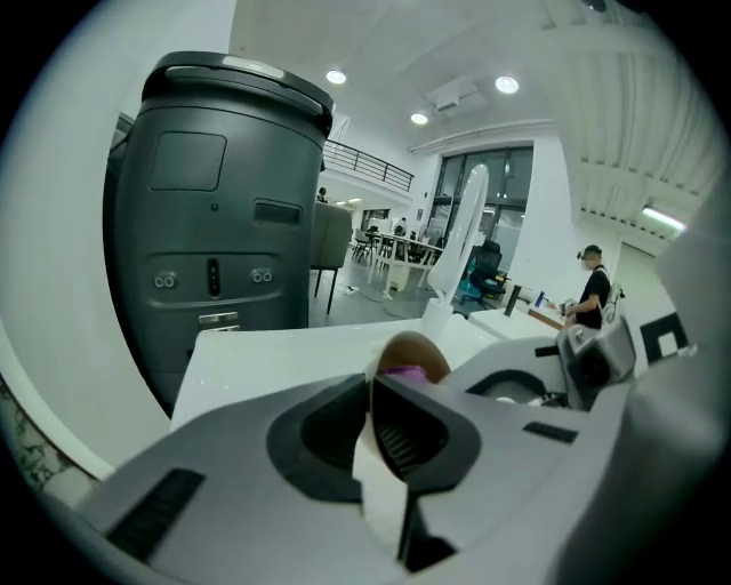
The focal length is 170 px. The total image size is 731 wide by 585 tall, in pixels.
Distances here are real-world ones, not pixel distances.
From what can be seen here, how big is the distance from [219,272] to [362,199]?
5526 millimetres

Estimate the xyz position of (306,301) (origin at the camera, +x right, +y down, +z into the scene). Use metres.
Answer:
(-0.200, 0.032, 0.560)

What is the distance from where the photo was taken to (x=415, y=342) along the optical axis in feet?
0.462

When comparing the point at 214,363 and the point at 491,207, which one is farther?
the point at 491,207

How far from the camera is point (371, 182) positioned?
15.532ft

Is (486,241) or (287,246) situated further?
(486,241)

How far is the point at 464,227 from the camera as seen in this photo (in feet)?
0.504

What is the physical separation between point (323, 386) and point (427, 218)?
19.169ft

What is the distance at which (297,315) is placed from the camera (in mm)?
529

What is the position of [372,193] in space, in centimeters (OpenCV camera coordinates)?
(20.1, -307.4, 497.7)

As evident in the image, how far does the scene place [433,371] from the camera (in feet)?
0.472

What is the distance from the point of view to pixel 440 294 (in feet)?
1.074

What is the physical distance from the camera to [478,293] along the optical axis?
8.600 ft

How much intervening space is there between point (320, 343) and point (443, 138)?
606.9 centimetres

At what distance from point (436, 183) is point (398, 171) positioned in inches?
51.62

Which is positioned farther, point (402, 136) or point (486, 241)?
point (402, 136)

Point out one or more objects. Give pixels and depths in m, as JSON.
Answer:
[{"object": "bowl", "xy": [408, 346], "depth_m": 0.139}]

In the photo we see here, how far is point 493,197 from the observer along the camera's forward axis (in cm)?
345.1
